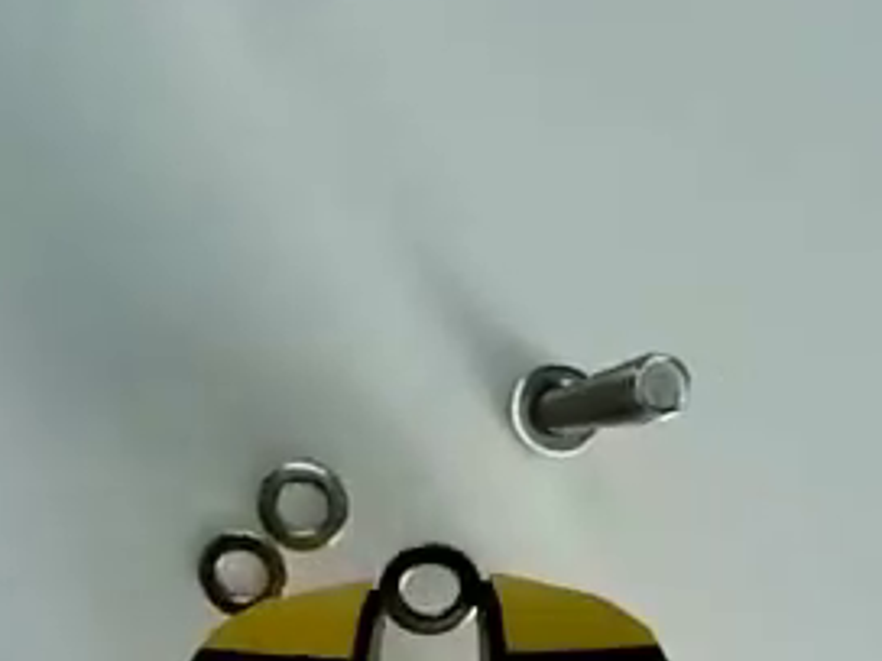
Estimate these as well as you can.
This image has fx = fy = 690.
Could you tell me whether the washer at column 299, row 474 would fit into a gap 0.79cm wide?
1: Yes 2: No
2
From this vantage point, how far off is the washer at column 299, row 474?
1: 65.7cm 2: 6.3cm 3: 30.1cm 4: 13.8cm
4
